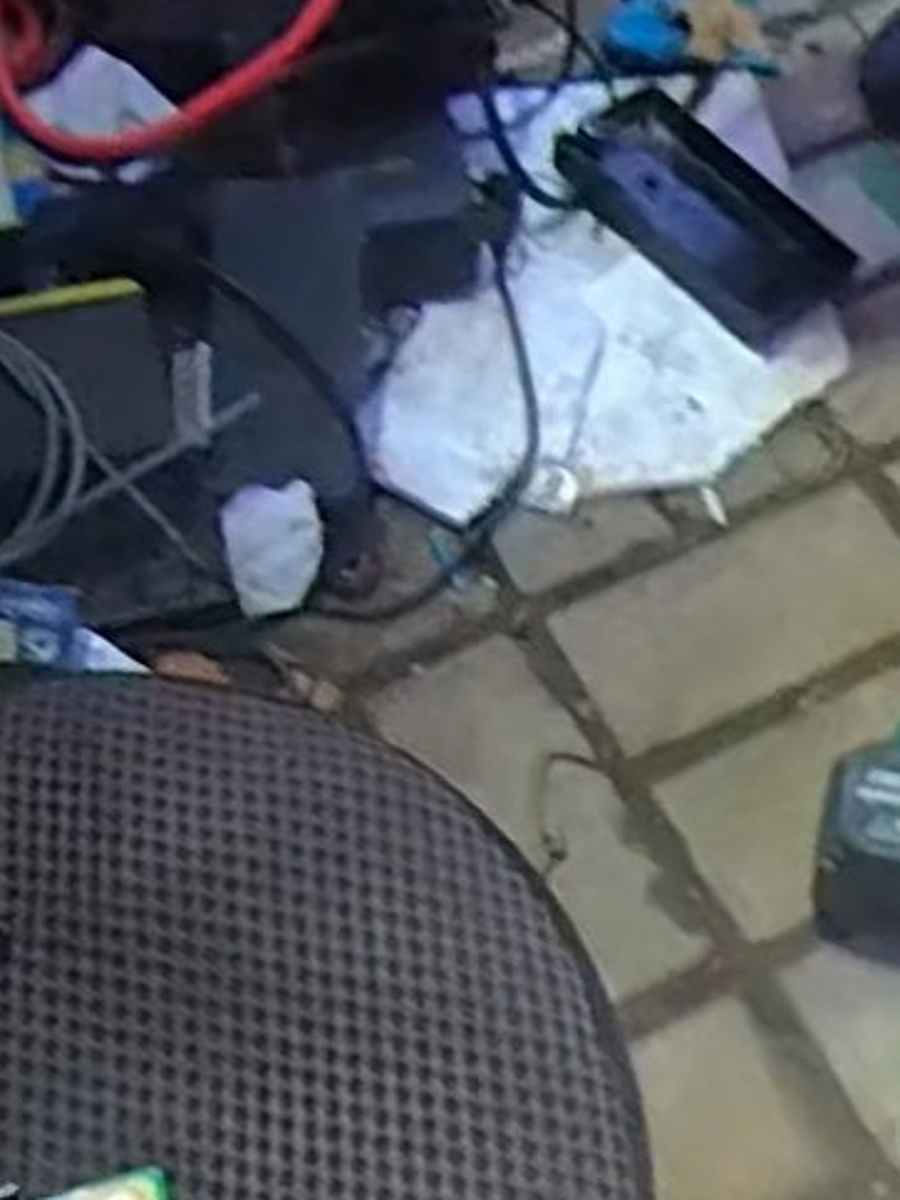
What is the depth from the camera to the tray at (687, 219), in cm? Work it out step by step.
Opposite edges: (586, 118), (817, 313)
Actual span across the view ~ 17.1 cm
Apparent span = sqrt((817 - 586)**2 + (313 - 118)**2) = 302 px
Focal length ~ 1590 px
Depth = focal length * actual span / apparent span = 1590 * 17.1 / 302 = 90.0 cm
